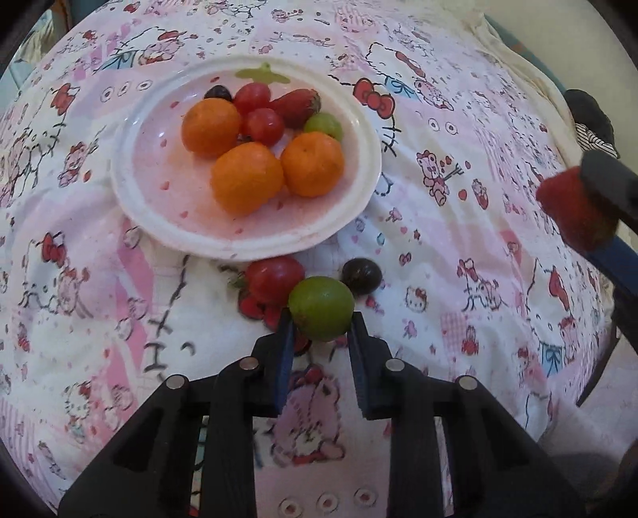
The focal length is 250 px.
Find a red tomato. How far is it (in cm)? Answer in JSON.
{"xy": [274, 279], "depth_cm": 12.2}
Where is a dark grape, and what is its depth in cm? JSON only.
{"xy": [361, 276], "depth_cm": 14.6}
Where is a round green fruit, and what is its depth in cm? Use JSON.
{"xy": [320, 308], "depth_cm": 10.4}
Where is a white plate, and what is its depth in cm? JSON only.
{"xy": [159, 215], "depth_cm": 11.9}
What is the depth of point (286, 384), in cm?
7.7
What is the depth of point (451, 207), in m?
0.19
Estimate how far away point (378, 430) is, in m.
0.11
